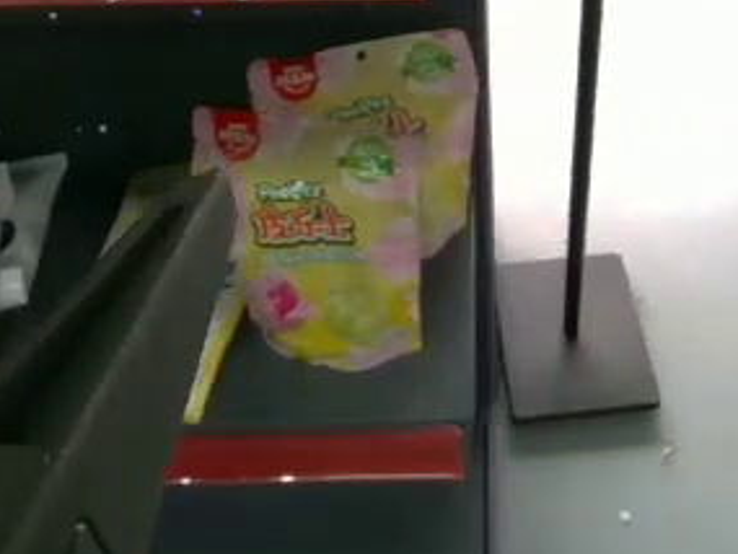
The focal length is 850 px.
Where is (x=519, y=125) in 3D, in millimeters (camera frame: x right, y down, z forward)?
(299, -298, 1648)

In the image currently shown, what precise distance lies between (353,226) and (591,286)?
78.3 centimetres

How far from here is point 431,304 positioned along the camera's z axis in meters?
0.73

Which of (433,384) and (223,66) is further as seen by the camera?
(223,66)

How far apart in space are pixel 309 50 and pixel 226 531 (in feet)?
1.94

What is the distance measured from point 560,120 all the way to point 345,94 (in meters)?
1.07

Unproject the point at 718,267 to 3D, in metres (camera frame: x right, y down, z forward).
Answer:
(0.589, -0.013, 1.374)

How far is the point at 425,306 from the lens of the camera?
0.73 metres

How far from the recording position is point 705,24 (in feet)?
5.76

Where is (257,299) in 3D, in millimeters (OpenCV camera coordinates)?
(-81, 16, 677)

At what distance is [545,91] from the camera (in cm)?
169.3

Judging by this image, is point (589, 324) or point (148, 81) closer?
point (148, 81)

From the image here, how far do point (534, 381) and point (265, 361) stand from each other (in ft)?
1.98

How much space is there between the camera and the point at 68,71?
2.692 ft

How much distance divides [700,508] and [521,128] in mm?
806

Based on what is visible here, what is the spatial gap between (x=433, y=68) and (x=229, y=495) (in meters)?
0.64

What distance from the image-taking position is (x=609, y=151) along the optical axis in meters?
1.55

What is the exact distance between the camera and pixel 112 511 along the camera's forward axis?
0.301 feet

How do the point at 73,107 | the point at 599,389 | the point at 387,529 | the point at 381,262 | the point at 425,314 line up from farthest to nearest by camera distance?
the point at 599,389
the point at 387,529
the point at 73,107
the point at 425,314
the point at 381,262

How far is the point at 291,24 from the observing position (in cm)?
75.5

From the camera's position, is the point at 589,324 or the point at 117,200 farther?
the point at 589,324

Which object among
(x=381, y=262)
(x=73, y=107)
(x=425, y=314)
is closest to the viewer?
(x=381, y=262)

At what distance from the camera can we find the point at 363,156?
1.941 ft
